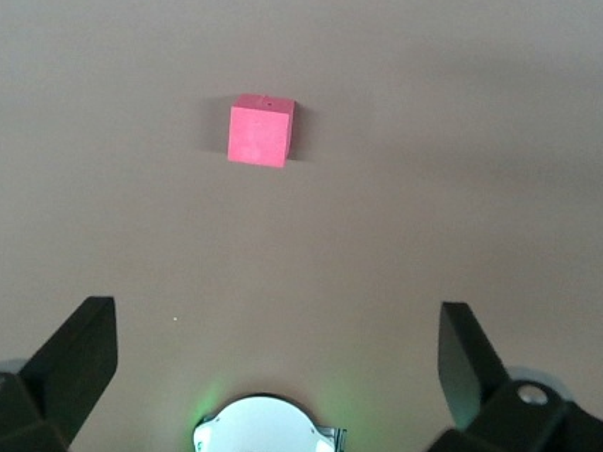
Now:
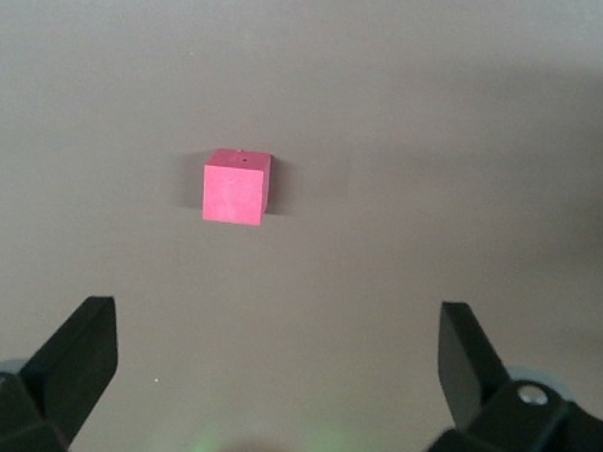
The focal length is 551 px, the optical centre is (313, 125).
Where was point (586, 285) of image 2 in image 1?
[597, 238]
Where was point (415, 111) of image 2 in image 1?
[438, 61]
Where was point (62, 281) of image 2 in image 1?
[87, 220]
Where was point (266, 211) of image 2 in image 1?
[289, 156]
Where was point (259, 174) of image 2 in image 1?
[285, 117]
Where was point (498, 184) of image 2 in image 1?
[517, 137]
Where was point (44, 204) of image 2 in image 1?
[71, 144]
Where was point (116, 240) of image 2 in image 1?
[141, 181]
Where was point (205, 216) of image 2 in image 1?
[230, 157]
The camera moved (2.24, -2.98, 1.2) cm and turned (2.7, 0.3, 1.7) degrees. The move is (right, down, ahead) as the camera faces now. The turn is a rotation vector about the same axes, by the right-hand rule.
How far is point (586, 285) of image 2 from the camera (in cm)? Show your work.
Match in image 1: (597, 238)
Lens distortion: small
With the camera's turn undone = (597, 238) rotated by (-2.7, -0.3, -1.7) degrees = (600, 256)
Parallax in y = 256 − 285 = -29 px
Pixels from centre = 256 − 125 = 131 px
Depth = (focal length × move down − pixels from centre × move ahead) / parallax = (551 × (-2.98) − 131 × 1.2) / (-29) = (-1641.98 − 157.2) / (-29) = -1799.18 / (-29) = 62.0 cm
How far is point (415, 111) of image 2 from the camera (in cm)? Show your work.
Match in image 1: (438, 61)
Lens distortion: small
With the camera's turn undone = (438, 61) rotated by (-2.7, -0.3, -1.7) degrees = (433, 84)
Parallax in y = 84 − 111 = -27 px
Pixels from centre = 84 − 125 = -41 px
Depth = (focal length × move down − pixels from centre × move ahead) / parallax = (551 × (-2.98) − (-41) × 1.2) / (-27) = (-1641.98 − (-49.2)) / (-27) = -1592.78 / (-27) = 59.0 cm
